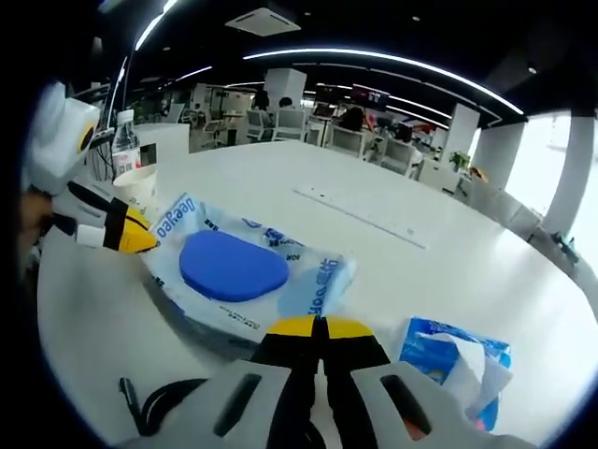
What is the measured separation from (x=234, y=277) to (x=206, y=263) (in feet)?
0.110

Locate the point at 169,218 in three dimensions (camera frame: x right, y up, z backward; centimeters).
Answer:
(-16.2, 1.2, -18.0)

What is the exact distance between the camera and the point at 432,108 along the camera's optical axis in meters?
3.434

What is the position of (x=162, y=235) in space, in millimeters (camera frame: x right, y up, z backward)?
(-167, -7, -171)

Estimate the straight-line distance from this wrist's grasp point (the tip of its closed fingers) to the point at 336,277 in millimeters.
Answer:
32

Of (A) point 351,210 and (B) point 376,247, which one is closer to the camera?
(B) point 376,247

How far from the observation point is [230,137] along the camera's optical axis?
328.3 centimetres

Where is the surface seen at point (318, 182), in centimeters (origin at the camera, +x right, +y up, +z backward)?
(1.1, 11.9, -50.6)

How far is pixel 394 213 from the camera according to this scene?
1.418 feet

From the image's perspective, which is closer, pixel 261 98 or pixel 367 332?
pixel 367 332

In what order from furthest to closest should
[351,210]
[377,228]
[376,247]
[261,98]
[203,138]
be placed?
[261,98], [203,138], [351,210], [377,228], [376,247]

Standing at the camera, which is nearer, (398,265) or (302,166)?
(398,265)

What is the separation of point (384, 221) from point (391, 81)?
491.5 cm

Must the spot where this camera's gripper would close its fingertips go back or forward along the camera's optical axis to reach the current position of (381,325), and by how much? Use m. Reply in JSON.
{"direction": "forward", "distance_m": 0.052}

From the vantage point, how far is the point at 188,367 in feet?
0.342

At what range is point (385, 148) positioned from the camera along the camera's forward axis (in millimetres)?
2475

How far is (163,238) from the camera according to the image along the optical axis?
0.560 ft

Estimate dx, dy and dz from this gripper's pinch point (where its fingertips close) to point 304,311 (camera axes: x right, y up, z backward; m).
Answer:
(-0.018, -0.006, -0.010)

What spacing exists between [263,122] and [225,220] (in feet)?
10.671

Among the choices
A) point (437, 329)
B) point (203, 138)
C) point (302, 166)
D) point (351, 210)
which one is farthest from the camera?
point (203, 138)

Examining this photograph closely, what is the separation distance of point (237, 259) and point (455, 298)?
29.3cm

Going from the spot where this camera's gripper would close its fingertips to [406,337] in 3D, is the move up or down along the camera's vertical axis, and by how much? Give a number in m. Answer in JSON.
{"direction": "down", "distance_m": 0.022}

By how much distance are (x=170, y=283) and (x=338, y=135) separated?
265.6 centimetres

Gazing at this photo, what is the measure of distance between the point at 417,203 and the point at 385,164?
2.263m

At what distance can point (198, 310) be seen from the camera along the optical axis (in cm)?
12.4

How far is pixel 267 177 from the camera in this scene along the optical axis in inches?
18.79

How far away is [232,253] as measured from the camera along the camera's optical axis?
18.1 centimetres
